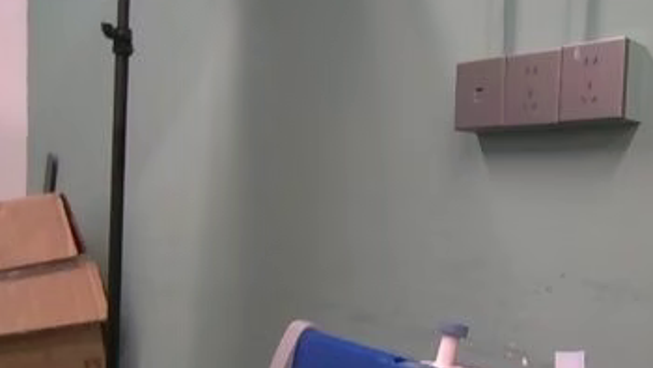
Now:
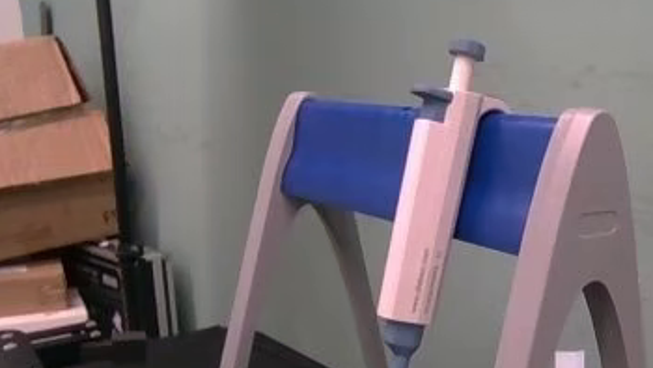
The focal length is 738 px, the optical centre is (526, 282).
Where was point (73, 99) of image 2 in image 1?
[70, 252]
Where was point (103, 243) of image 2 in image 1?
out of view
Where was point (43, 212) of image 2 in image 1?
[26, 359]
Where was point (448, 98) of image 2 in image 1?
out of view
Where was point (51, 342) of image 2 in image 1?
out of view
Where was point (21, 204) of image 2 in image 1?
[4, 352]
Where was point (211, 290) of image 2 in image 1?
out of view
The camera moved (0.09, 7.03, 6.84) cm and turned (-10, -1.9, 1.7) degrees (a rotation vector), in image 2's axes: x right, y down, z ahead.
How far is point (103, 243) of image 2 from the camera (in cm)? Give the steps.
Same point in image 1: out of view, so can't triangulate
Depth ≈ 167.1 cm
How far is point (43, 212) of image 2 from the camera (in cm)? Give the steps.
Same point in image 1: (26, 359)
Lens distortion: too large to triangulate
Depth ≈ 158.9 cm
